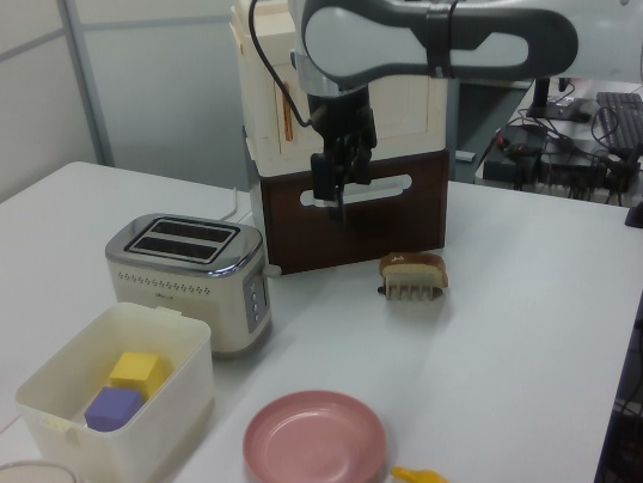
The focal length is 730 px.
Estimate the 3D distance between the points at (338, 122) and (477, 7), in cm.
26.4
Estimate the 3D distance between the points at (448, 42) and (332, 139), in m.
0.259
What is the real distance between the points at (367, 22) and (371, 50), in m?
0.026
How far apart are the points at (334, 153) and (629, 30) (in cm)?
37.1
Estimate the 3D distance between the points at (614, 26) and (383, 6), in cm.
19.6
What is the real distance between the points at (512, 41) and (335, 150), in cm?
30.3
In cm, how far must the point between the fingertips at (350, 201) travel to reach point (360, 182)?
4.4
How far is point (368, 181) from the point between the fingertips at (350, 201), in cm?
4.5
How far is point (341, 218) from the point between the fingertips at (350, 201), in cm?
5.0
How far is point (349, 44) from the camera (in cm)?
68.0
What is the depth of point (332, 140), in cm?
88.2
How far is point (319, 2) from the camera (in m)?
0.687
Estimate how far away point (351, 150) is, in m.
0.900
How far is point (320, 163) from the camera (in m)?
0.872
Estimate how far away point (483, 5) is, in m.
0.630
